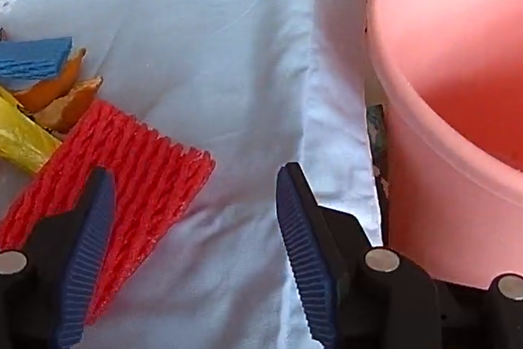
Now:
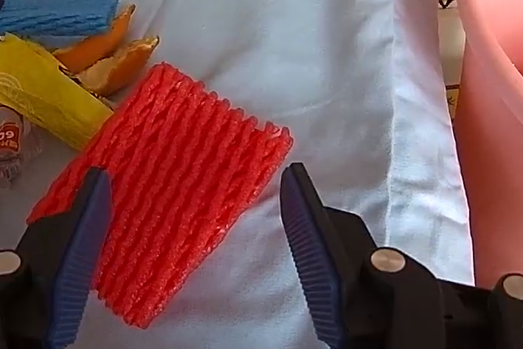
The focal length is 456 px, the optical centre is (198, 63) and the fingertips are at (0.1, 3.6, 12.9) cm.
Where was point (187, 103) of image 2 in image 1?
[122, 134]
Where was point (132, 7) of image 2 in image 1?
[83, 50]
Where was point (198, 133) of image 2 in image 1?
[131, 159]
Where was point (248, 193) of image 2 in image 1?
[174, 208]
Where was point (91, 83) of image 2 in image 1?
[47, 120]
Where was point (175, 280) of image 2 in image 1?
[114, 283]
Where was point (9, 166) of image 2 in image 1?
out of view
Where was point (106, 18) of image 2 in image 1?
[57, 63]
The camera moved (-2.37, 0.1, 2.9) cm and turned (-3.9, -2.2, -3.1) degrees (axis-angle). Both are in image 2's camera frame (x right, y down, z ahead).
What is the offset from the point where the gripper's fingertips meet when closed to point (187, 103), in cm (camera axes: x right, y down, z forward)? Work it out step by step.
Same point in image 1: (122, 134)
Lens distortion: small
Corrected for the turn = (122, 134) rotated by (3.9, 2.2, 3.1) degrees = (138, 99)
Parallax in x = 138 - 187 = -49 px
Pixels from centre = 138 - 198 = -60 px
Depth = (focal length * move right - pixels from centre * move ahead) / parallax = (456 * (-2.37) - (-60) * 2.9) / (-49) = (-1080.72 - (-174)) / (-49) = -906.72 / (-49) = 18.5 cm
Right of the camera = (x - centre x) * depth / focal length = (187 - 198) * 18.5 / 456 = -0.4 cm
Down from the camera = (y - centre y) * depth / focal length = (103 - 63) * 18.5 / 456 = 1.6 cm
Offset = (right, down, depth) - fingertips = (-0.4, 1.6, 18.5) - (0.1, 3.6, 12.9) = (-0.5, -2.0, 5.6) cm
Between the fingers? no
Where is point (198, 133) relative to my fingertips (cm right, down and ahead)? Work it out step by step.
Same point in image 1: (131, 159)
Lens distortion: small
Corrected for the turn = (131, 159) rotated by (3.9, 2.2, 3.1) degrees = (145, 123)
Parallax in x = 145 - 198 = -53 px
Pixels from centre = 145 - 198 = -53 px
Depth = (focal length * move right - pixels from centre * move ahead) / parallax = (456 * (-2.37) - (-53) * 2.9) / (-53) = (-1080.72 - (-153.7)) / (-53) = -927.02 / (-53) = 17.5 cm
Right of the camera = (x - centre x) * depth / focal length = (198 - 198) * 17.5 / 456 = 0.0 cm
Down from the camera = (y - centre y) * depth / focal length = (133 - 63) * 17.5 / 456 = 2.7 cm
Offset = (right, down, depth) - fingertips = (0.0, 2.7, 17.5) - (0.1, 3.6, 12.9) = (-0.1, -0.9, 4.6) cm
Between the fingers? no
